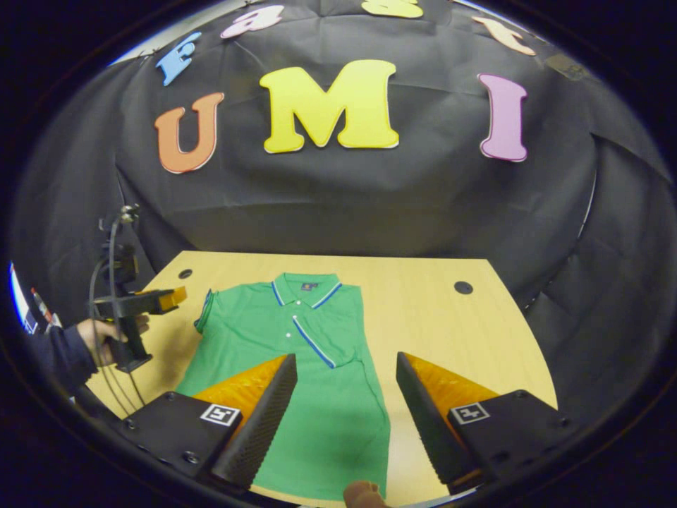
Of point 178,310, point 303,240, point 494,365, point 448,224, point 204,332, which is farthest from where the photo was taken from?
point 303,240

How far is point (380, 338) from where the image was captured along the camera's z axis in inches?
16.56

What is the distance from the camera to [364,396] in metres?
0.304

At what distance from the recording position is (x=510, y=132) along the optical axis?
38.2 centimetres

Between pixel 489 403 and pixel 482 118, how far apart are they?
0.645 meters

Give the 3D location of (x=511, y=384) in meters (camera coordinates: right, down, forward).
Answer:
(0.330, 0.281, 0.262)

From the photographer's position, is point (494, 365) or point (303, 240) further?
point (303, 240)

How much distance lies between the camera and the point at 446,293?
0.523m

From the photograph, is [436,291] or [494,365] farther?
[436,291]

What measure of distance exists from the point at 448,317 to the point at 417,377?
415 millimetres

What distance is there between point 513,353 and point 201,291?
0.805m

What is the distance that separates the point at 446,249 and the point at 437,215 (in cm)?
13.7

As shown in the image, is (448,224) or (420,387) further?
(448,224)

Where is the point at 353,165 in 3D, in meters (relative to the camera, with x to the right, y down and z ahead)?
(0.037, -0.253, 0.532)

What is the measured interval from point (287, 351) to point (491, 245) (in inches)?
26.45

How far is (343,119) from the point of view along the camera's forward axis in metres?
0.467

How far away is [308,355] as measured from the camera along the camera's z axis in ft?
1.263

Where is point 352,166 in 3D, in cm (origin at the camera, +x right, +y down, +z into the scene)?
(3.4, -25.2, 53.4)

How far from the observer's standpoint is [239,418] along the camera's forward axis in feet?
0.199

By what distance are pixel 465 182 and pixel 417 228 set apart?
206 millimetres

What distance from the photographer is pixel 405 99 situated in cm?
41.2

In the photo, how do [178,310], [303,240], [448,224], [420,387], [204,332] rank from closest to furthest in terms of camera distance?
[420,387] < [204,332] < [178,310] < [448,224] < [303,240]

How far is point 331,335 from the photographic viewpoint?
0.430m
